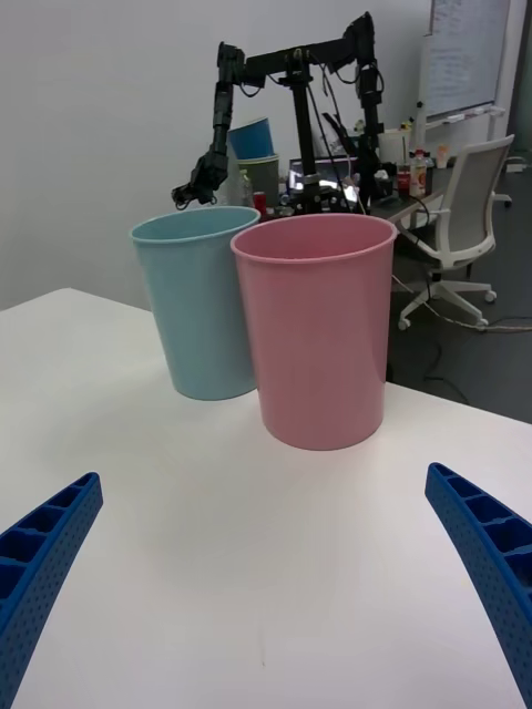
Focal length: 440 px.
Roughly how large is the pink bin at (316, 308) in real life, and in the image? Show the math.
Actual span ~ 26.6 cm
Opposite edges: (314, 215), (314, 449)
Apparent span = 449 - 215 = 234 px
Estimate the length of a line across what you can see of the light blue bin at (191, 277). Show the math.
Actual span ~ 26.1 cm
Opposite edges: (195, 209), (195, 398)
Apparent span = 398 - 209 = 189 px
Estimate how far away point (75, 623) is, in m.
0.34
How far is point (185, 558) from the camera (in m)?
0.38
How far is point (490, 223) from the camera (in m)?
2.38
